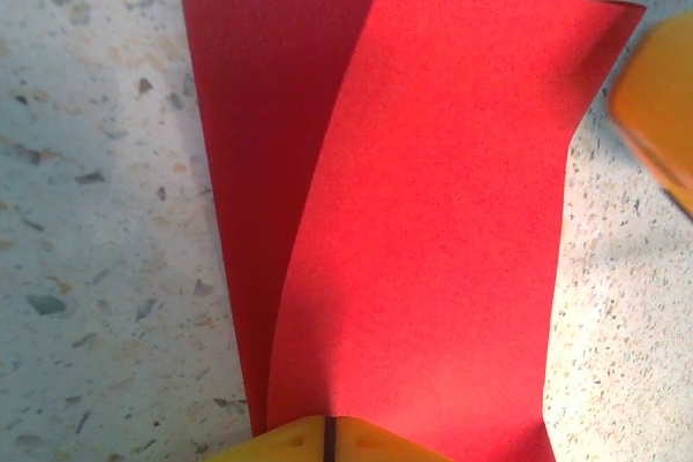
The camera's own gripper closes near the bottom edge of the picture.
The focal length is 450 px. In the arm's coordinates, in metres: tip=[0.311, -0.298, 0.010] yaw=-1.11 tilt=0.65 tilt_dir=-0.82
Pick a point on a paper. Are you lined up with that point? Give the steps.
Paper: pixel (439, 231)
Where the gripper would land if it went straight down: (324, 435)
Error right in the picture ~ 0.029 m
Error up in the picture ~ 0.041 m
Picture right, in the arm's axes = (cos(yaw), sin(yaw)) = (cos(-1.11), sin(-1.11)) = (0.445, -0.896)
Picture up, in the arm's axes = (-sin(yaw), cos(yaw)) = (0.896, 0.445)
Move = error right * picture right + error up * picture up = 0.029 * (0.445, -0.896) + 0.041 * (0.896, 0.445) = (0.050, -0.008) m
Target = tip + move = (0.311, -0.298) + (0.050, -0.008) = (0.361, -0.306) m
Length of the move = sqrt(0.050**2 + (-0.008)**2) = 0.051 m
Lined up (within 0.02 m)? 0.051 >= 0.02, so no
